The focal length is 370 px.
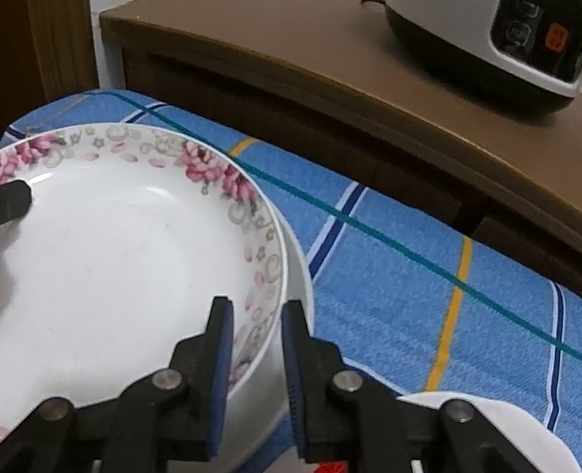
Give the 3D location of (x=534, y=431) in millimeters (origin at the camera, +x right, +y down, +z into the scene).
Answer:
(110, 87, 121)

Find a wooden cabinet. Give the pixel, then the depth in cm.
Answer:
(325, 45), 28.4 cm

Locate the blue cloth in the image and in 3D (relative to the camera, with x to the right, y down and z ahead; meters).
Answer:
(476, 299), at (0.107, 0.037, 0.193)

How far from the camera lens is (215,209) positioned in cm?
17.8

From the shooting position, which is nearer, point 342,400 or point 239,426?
point 342,400

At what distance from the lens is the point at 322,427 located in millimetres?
71

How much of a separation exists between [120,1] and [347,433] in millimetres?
410

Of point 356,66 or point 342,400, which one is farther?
point 356,66

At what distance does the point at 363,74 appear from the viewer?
0.838 ft

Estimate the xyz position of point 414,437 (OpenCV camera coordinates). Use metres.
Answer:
(0.027, 0.043, 0.069)

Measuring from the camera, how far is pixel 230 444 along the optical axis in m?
0.121

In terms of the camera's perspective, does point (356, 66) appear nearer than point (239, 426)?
No

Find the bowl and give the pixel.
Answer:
[294, 280]

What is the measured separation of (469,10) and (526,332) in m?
0.224

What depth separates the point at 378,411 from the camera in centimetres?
7.0

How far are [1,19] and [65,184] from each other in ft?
0.810

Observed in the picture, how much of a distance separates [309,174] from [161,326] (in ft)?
0.446

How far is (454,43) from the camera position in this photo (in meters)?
0.239

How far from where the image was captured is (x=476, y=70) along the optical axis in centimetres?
24.6

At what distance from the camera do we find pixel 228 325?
0.357 ft
